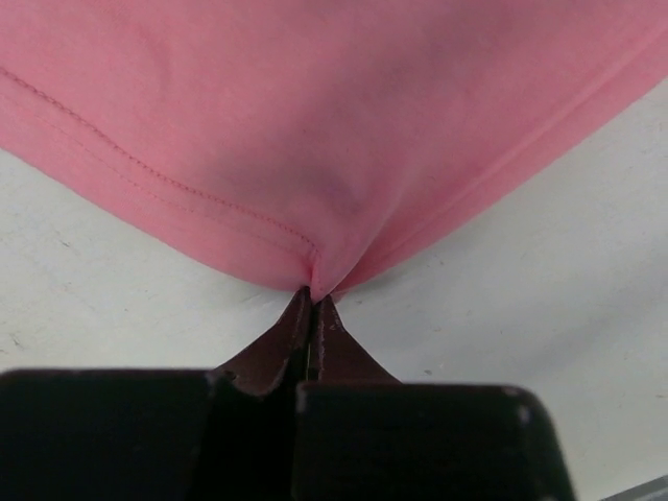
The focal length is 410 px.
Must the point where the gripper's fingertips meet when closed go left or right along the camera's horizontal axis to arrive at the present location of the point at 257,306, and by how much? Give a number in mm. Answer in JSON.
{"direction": "left", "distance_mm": 22}

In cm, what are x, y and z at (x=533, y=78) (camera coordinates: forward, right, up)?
(12.0, 6.0, 5.2)

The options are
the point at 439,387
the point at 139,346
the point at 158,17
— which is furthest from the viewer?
the point at 139,346

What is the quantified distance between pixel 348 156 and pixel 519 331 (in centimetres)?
10.5

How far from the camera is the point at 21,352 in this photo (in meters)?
0.155

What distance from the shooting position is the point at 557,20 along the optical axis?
0.368ft

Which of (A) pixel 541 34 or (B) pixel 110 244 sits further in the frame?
(B) pixel 110 244

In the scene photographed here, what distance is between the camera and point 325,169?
0.437 ft

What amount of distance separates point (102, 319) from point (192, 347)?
3.4 cm

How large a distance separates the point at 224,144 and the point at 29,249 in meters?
0.076

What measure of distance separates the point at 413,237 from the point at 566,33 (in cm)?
7.4

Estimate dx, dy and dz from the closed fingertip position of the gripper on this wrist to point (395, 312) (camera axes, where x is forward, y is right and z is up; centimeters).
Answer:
(1.1, 3.0, -0.6)

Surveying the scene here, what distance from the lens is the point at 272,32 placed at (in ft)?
0.370

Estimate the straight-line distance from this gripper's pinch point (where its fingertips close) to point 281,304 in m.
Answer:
0.014

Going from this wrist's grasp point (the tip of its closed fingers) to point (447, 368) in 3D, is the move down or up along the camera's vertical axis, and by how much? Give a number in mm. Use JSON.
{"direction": "down", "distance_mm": 33}

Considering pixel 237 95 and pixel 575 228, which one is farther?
pixel 575 228

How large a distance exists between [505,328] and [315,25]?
13.4 centimetres

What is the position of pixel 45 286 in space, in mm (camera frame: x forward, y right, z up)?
(142, -101, -12)

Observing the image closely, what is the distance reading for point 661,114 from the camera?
130 millimetres

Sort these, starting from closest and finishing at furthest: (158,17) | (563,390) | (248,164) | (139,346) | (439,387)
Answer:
(439,387) → (158,17) → (248,164) → (139,346) → (563,390)

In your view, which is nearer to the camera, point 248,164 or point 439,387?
point 439,387

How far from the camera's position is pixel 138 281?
14.4 cm

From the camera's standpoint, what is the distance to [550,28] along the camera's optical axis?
113 mm

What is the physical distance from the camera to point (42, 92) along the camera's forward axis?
0.113m

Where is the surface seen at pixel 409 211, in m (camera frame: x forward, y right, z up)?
(0.140, 0.026, 0.014)

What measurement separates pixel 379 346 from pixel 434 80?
0.334 feet

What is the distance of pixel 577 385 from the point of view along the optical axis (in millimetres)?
191
